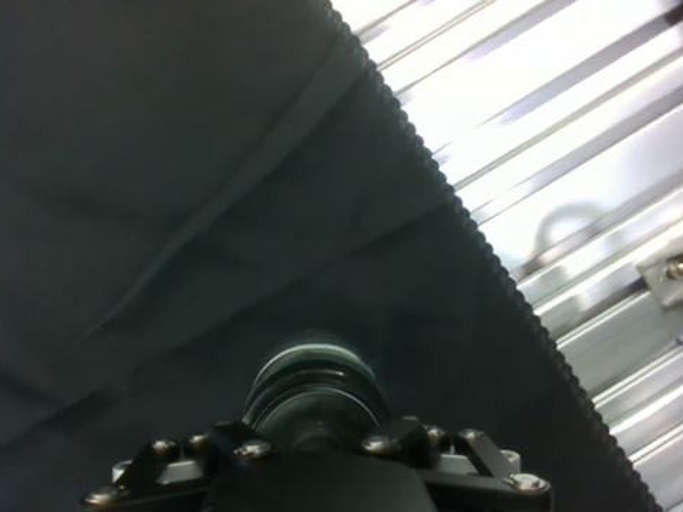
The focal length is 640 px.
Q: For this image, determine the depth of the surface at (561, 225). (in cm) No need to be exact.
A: The distance between the lens and the surface at (561, 225) is 36 centimeters.
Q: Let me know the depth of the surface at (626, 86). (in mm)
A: Looking through the camera, the surface at (626, 86) is about 363 millimeters away.
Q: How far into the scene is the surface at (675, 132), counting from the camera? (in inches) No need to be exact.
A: From where the picture was taken, the surface at (675, 132) is about 14 inches away.
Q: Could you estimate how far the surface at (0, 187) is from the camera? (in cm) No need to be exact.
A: Looking through the camera, the surface at (0, 187) is about 35 centimeters away.
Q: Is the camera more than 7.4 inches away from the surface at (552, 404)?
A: Yes.
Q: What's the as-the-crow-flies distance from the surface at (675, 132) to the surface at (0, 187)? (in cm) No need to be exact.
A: As the crow flies, the surface at (675, 132) to the surface at (0, 187) is 37 centimeters.
